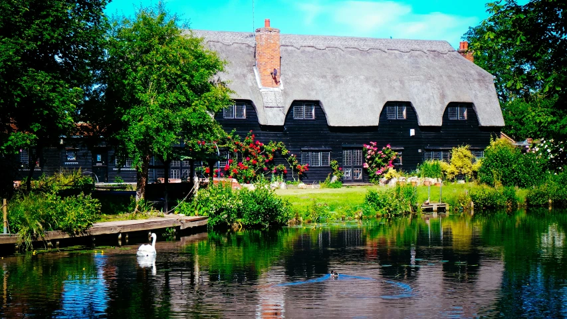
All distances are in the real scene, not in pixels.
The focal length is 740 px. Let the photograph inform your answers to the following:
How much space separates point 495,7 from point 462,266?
10.1m

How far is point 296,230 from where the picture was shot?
106 feet

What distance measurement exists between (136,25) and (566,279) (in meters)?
19.6

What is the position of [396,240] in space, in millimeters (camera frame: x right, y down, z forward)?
(4324, 3116, 28391)

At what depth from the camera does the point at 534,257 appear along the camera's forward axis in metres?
24.2

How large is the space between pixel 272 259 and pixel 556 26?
1294 cm

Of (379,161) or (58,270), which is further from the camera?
(379,161)

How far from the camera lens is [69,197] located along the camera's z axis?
27.5 m

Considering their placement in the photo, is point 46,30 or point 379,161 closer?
point 46,30

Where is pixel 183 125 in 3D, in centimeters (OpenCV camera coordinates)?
(-423, -145, 3148)

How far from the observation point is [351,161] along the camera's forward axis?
49.5 meters

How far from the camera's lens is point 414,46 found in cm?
6091

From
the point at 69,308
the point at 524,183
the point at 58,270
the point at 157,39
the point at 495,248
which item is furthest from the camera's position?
the point at 524,183

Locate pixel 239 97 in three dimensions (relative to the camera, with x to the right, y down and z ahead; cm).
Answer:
(-272, -386, 4603)

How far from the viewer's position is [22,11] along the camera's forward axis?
83.9 ft

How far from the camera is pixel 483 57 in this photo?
61.8m

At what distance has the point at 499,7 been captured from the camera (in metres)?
27.0

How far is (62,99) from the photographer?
2634 cm

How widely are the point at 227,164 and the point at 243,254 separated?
20.8 metres

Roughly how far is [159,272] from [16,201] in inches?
292

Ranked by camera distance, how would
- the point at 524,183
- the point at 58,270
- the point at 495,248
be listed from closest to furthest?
the point at 58,270 → the point at 495,248 → the point at 524,183

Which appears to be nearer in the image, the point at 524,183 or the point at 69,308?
the point at 69,308

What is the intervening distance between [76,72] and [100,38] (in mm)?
1607
